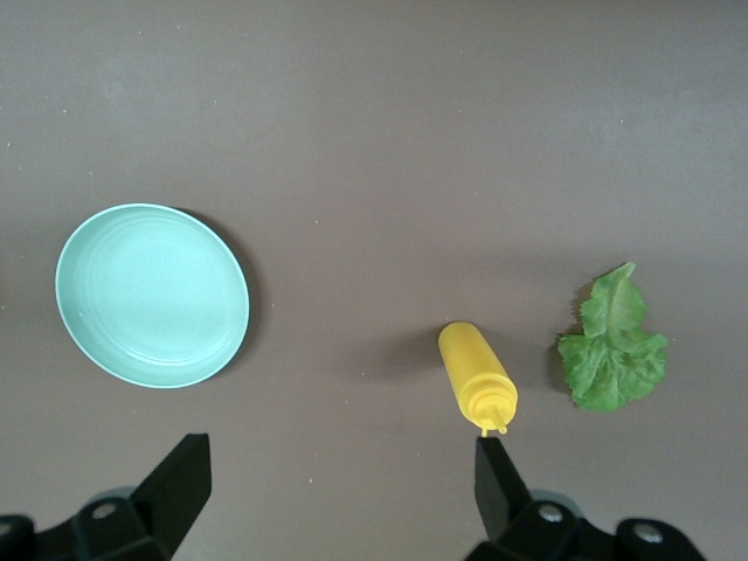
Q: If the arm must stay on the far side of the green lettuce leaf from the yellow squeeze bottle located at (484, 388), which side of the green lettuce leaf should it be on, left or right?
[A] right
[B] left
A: A
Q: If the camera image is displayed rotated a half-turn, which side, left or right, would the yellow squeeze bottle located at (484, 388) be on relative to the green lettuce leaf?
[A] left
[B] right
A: B
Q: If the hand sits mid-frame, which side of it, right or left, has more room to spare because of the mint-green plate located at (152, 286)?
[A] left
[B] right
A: B
